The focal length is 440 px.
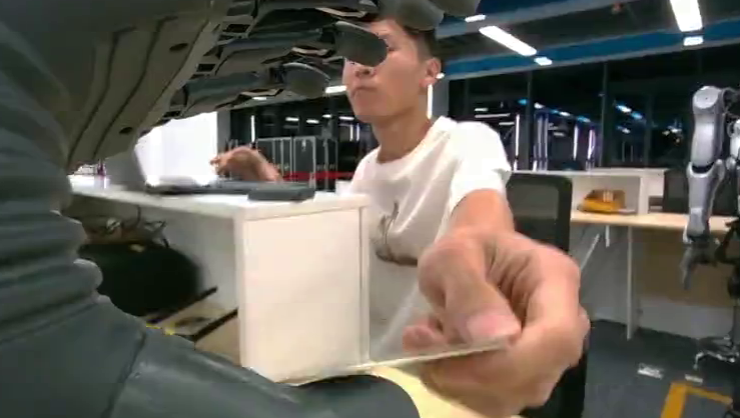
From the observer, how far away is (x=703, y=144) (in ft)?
5.292

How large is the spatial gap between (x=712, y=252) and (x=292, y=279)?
1.871 meters

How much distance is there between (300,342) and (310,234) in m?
0.130

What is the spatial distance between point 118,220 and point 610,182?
2463 millimetres

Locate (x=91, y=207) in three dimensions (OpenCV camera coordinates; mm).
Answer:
(-537, -3, 840)

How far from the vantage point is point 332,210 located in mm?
548

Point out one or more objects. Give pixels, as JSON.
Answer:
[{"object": "card", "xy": [448, 354]}]

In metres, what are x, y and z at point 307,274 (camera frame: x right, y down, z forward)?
(-0.074, 0.079, 0.526)

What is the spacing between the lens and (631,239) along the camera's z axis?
2410 mm

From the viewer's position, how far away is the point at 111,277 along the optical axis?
2.271 ft

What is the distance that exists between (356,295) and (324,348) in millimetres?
79

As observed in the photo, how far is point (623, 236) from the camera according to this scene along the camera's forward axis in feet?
7.961

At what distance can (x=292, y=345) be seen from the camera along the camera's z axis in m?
0.513

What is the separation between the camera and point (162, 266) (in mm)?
750

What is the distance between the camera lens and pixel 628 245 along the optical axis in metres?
2.418
